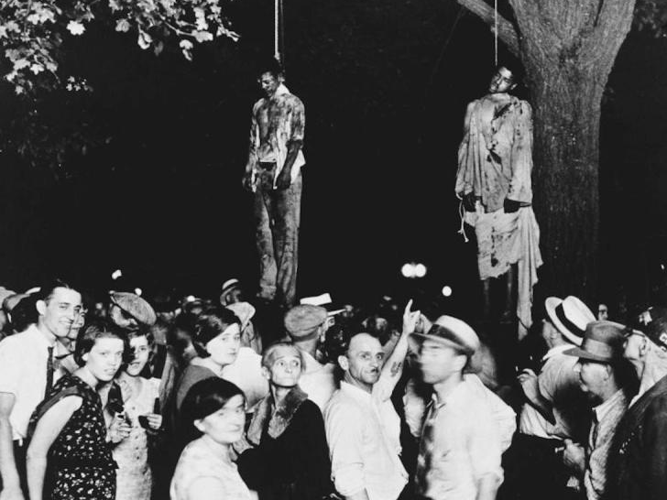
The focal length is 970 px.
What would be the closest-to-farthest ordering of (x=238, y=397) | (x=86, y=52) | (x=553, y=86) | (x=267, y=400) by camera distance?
(x=238, y=397) < (x=267, y=400) < (x=553, y=86) < (x=86, y=52)

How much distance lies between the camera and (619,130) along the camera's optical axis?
16742 mm

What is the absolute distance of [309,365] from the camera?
6134 millimetres

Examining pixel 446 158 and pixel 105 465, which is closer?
pixel 105 465

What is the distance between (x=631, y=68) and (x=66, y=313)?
500 inches

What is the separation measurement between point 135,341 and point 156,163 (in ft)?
34.7

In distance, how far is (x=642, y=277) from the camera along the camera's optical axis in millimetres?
17067

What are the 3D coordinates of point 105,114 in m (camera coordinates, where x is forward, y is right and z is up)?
(14.85, -3.51, 2.08)

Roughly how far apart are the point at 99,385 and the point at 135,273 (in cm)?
1133

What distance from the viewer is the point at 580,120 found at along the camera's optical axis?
371 inches

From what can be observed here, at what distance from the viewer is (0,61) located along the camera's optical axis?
33.7ft

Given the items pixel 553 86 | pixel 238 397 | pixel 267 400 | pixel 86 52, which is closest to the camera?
pixel 238 397

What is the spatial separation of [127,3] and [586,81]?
4475mm

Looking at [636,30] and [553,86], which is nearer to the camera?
[553,86]

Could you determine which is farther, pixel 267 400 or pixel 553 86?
pixel 553 86

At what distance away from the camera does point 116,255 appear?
16843mm

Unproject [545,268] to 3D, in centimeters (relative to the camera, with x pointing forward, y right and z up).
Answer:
(934, 203, -18)

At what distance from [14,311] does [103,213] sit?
10278mm

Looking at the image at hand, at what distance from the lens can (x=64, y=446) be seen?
4.88 m

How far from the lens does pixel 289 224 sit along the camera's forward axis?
9129 millimetres

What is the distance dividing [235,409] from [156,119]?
11798 mm

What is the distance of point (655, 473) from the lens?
4.74m

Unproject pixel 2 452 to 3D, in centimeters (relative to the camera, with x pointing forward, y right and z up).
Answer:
(547, -189, -116)
